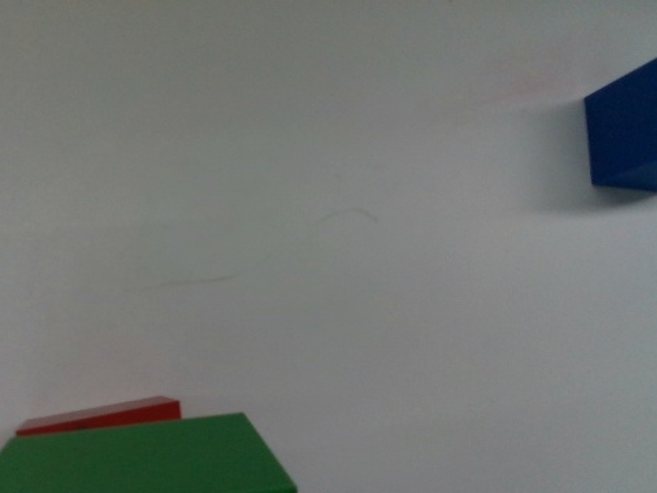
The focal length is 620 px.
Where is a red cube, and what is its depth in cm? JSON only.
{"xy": [101, 414], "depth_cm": 22.1}
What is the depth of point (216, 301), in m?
0.240
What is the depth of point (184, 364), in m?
0.239
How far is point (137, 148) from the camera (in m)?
0.238
